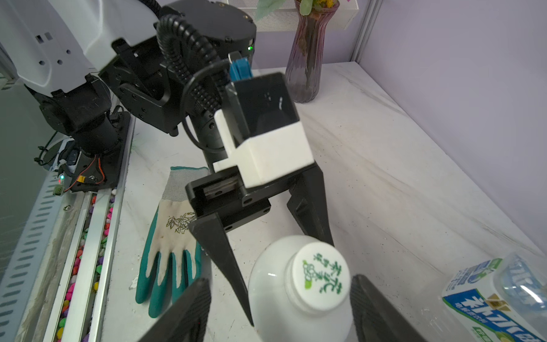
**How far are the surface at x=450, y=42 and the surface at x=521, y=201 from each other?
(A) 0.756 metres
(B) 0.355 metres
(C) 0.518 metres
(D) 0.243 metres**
(B)

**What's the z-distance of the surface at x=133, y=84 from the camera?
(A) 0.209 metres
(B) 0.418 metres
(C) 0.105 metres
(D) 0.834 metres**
(A)

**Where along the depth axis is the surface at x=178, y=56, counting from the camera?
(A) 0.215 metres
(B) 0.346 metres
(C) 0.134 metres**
(C)

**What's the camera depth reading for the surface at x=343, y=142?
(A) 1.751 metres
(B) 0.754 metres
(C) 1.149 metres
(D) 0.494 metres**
(D)

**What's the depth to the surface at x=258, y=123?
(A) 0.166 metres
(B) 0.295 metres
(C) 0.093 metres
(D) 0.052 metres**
(C)

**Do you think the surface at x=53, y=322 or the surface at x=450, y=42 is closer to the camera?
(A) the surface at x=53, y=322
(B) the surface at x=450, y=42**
(A)

